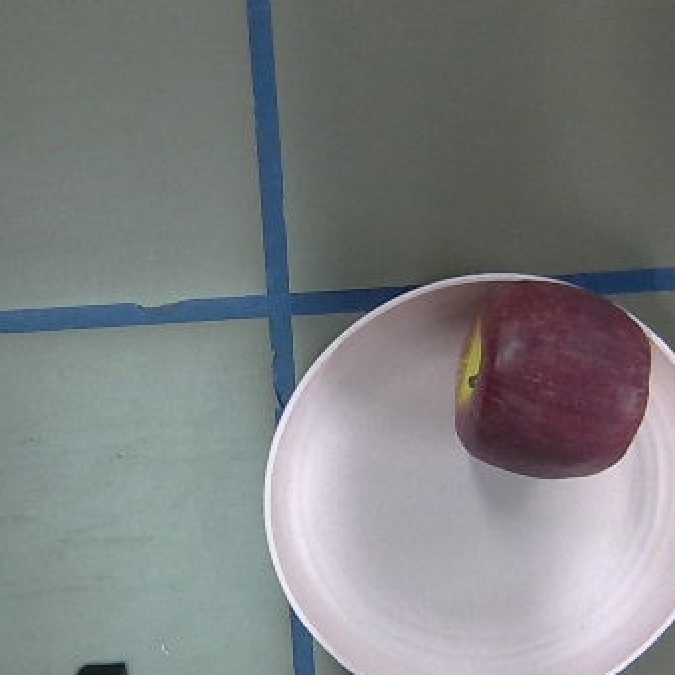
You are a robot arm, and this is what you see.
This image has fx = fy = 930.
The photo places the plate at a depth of 17 in.
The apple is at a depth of 13 in.
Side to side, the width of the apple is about 3 in.
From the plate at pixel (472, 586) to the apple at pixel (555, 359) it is 5 in.
